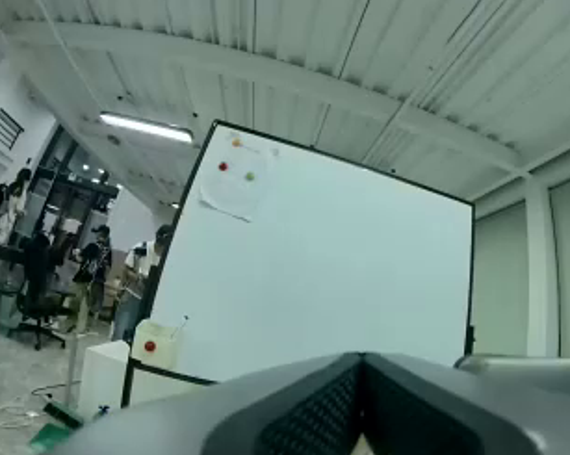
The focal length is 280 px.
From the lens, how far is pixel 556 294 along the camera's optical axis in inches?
59.80

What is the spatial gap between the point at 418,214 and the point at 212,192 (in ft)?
2.40

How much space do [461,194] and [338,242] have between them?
2571 mm

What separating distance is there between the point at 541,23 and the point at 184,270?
80.44 inches

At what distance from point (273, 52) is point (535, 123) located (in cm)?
206.9

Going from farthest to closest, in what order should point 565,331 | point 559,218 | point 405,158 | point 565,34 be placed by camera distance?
point 405,158 → point 559,218 → point 565,331 → point 565,34

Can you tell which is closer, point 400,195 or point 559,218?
point 400,195

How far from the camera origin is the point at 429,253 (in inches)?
36.69

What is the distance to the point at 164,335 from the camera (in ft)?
2.42

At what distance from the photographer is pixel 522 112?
1472 mm

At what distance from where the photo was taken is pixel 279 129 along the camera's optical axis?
2.71 metres

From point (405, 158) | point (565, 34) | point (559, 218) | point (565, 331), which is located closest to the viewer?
point (565, 34)

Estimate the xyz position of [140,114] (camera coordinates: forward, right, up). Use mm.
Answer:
(3114, -1720, 1271)

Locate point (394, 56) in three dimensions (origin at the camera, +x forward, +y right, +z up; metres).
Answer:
(1.535, 0.654, 1.120)

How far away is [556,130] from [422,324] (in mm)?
2052

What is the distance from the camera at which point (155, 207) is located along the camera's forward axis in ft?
14.87

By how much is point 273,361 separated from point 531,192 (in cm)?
251.8

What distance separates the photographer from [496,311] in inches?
82.44

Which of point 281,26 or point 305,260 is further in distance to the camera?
point 281,26

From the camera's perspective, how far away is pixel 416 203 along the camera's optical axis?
3.201 ft

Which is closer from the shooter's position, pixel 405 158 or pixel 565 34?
pixel 565 34

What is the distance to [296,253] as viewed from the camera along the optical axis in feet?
2.92

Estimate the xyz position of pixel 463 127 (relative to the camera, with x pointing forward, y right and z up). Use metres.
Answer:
(1.877, 1.408, 0.836)
